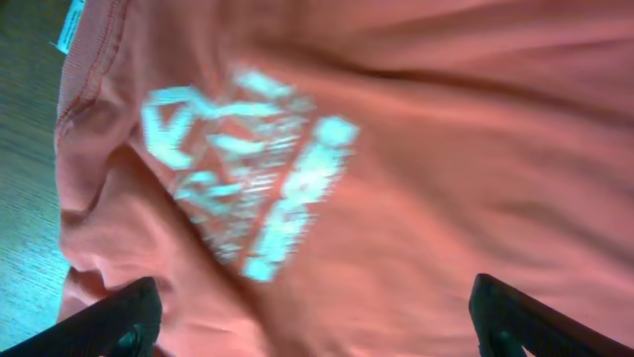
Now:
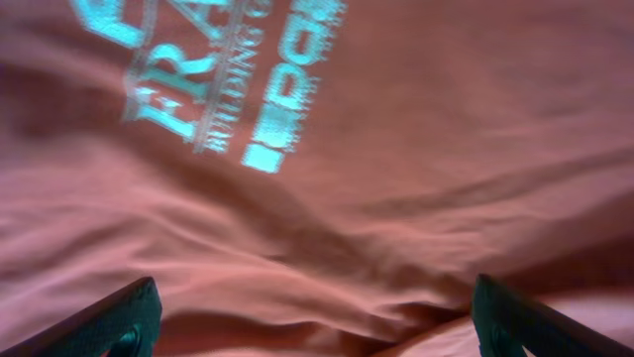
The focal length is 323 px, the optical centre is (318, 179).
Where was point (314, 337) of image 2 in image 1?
out of view
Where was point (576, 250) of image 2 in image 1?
out of view
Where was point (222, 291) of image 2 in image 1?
out of view
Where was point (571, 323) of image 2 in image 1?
on the gripper
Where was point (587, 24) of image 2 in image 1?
out of view
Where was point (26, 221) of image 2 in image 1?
[211, 287]
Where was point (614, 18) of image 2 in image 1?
out of view
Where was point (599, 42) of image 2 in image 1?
out of view
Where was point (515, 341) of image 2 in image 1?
on the gripper
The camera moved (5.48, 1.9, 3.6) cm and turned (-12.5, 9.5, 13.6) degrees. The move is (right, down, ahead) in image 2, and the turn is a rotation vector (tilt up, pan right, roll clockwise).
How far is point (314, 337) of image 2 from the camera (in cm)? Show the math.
Same point in image 1: out of view, so can't triangulate
Depth ≈ 18.3 cm
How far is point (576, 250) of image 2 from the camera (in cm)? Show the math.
Same point in image 1: out of view, so can't triangulate
Depth ≈ 18.4 cm
